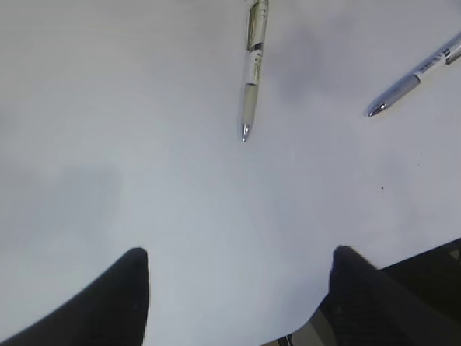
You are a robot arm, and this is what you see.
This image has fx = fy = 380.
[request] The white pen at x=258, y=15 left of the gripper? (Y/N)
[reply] N
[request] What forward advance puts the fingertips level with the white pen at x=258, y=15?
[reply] 11.6 inches
